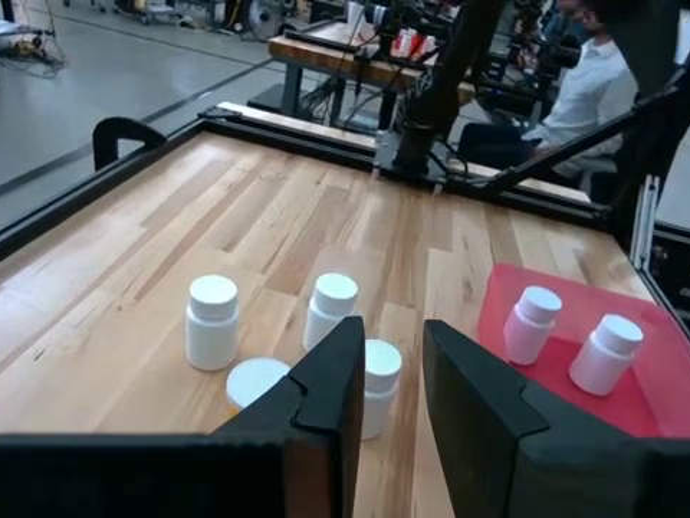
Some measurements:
Operator: what length is the white bottle near (604, 359)
[A] 0.039 metres
[B] 0.077 metres
Robot: B
Operator: Do you know how wide the white bottle near (604, 359) is?
[A] 0.040 metres
[B] 0.074 metres
Robot: A
